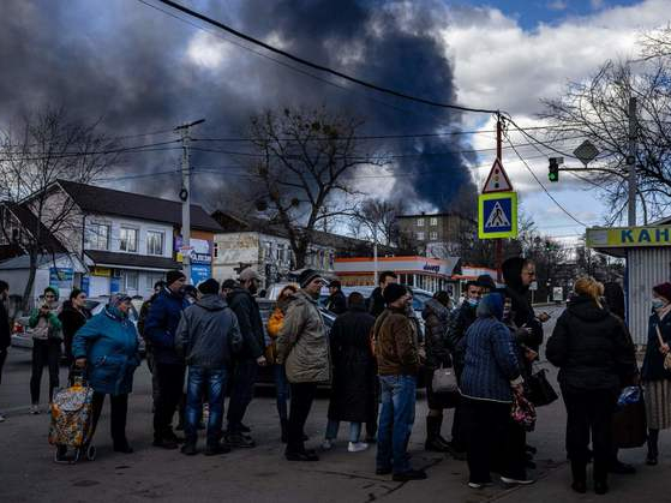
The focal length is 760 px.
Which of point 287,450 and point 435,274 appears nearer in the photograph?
point 287,450

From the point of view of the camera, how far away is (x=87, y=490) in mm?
6575

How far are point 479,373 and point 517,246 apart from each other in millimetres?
72117

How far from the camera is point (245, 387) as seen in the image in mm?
8765

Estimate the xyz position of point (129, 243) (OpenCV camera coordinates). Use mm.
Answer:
(-14363, -583, 52909)

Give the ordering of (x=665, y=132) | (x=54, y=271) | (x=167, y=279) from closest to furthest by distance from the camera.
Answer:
(x=167, y=279), (x=665, y=132), (x=54, y=271)

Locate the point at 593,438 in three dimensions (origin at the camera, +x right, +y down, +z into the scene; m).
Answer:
(2.20, 1.60, 6.53)

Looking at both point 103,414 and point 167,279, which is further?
point 103,414

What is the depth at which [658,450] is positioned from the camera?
8.37 meters

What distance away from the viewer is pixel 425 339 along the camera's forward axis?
851cm

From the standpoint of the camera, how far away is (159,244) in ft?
183

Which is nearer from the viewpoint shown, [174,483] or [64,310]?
[174,483]

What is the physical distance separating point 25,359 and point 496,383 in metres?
16.8

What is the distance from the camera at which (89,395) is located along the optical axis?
305 inches

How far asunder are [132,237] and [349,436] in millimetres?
46880

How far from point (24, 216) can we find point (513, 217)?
1429 inches

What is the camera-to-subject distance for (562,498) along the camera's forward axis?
6.28 m

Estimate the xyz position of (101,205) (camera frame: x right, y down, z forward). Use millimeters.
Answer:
(-15755, -3069, 51178)

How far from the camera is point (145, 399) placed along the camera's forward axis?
12.8 metres

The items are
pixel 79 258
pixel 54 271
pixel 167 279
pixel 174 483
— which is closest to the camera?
pixel 174 483

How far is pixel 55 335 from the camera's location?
11.1 m

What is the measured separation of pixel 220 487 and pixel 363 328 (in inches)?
94.9

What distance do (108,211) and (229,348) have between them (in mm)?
45033
